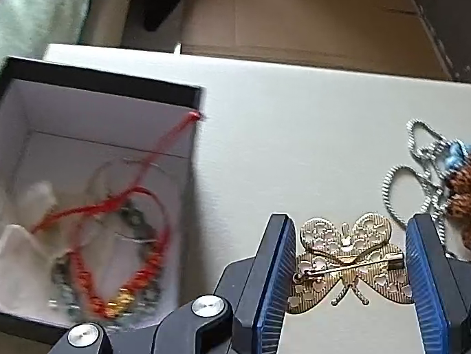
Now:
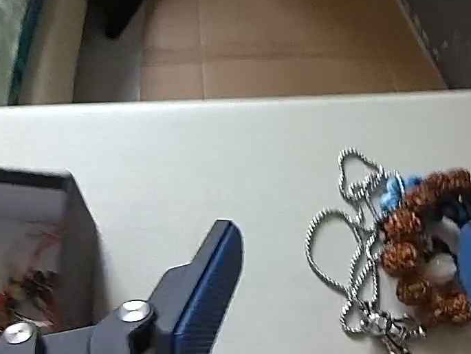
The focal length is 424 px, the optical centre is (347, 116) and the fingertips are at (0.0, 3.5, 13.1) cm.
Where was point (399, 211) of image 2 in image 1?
[466, 166]
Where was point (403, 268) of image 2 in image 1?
out of view
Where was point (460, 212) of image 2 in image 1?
out of view
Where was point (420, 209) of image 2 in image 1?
out of view
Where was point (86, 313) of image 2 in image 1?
[183, 228]
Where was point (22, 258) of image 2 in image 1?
[122, 169]
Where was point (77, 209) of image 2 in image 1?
[188, 129]
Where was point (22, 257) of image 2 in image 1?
[122, 169]
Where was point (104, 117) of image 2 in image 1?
[196, 66]
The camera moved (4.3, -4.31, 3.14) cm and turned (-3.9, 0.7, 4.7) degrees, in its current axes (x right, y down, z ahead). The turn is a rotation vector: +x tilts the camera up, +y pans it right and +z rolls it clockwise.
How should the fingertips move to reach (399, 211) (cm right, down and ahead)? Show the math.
In image 1: (466, 166)
Lens distortion: small
Without the rotation = (466, 166) rotated by (3.9, -0.7, -4.7) degrees = (462, 127)
Shift in y = 127 - 211 = -84 px
Pixels from centre = 127 - 116 = 11 px
Depth = (focal length * move down - pixels from centre * move ahead) / shift = (424 * (-4.31) - 11 * 3.14) / (-84) = (-1827.44 - 34.54) / (-84) = -1861.98 / (-84) = 22.2 cm
Right of the camera = (x - centre x) * depth / focal length = (399 - 347) * 22.2 / 424 = 2.7 cm
Down from the camera = (y - centre y) * depth / focal length = (211 - 116) * 22.2 / 424 = 5.0 cm
From the fingertips = (right, down, depth) - fingertips = (2.7, 5.0, 22.2) - (0.0, 3.5, 13.1) = (2.7, 1.5, 9.1) cm
Between the fingers? no
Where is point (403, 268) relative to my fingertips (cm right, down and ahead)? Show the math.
In image 1: out of view, so can't triangulate
Depth ~ 20.4 cm
Right of the camera ~ 2.8 cm
Down from the camera ~ 7.7 cm
From the fingertips = (right, down, depth) - fingertips = (2.8, 7.7, 20.4) - (0.0, 3.5, 13.1) = (2.8, 4.2, 7.3) cm
Between the fingers? no
